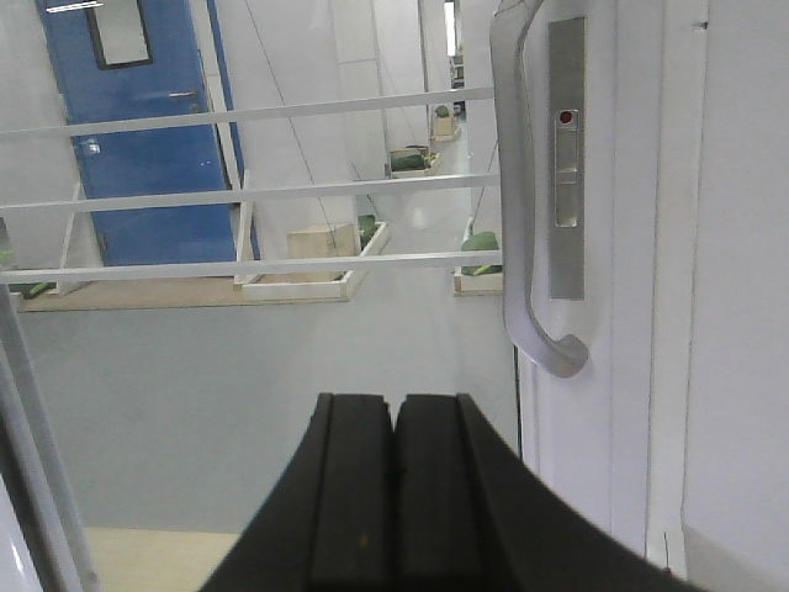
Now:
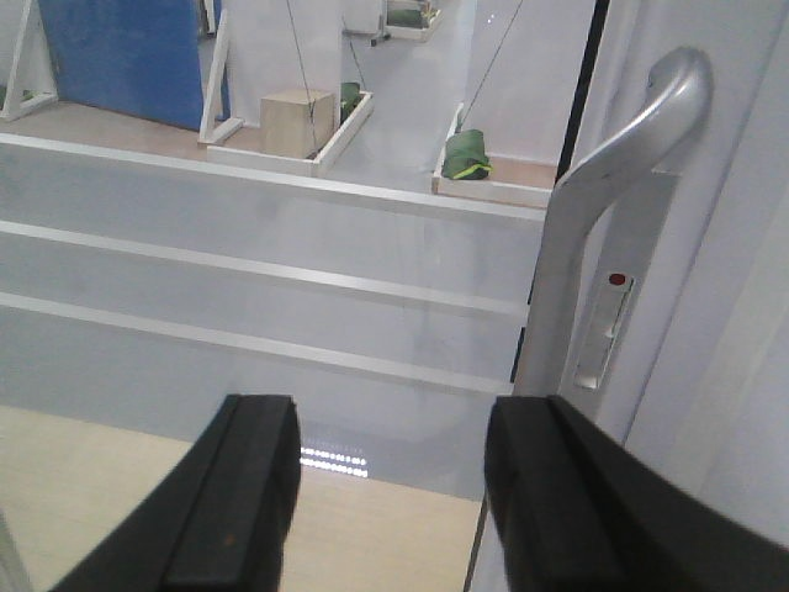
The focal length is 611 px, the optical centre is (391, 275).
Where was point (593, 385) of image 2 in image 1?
[574, 224]
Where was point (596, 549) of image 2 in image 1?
on the gripper
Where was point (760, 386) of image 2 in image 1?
[702, 186]
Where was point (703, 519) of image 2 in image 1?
on the gripper
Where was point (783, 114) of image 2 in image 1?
out of view
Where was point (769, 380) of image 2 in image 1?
[708, 178]
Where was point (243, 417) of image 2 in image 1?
on the gripper
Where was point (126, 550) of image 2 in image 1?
on the gripper
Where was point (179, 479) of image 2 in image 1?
on the gripper
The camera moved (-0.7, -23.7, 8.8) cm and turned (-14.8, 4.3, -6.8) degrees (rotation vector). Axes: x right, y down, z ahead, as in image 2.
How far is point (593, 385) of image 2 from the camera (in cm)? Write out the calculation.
In image 1: (574, 224)
Lens distortion: small
Without the rotation = (574, 224) rotated by (14.8, -4.3, 6.8) degrees = (547, 82)
Parallax in y = 82 - 385 = -303 px
Pixels from centre = 82 - 275 = -193 px
Depth = (focal length * move down - pixels from centre * move ahead) / parallax = (611 * (-23.7) - (-193) * 8.8) / (-303) = (-14480.7 - (-1698.4)) / (-303) = -12782.3 / (-303) = 42.2 cm
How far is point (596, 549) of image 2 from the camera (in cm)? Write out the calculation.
In image 1: it moves with the camera, so can't triangulate
Depth by eye: about 7.7 cm
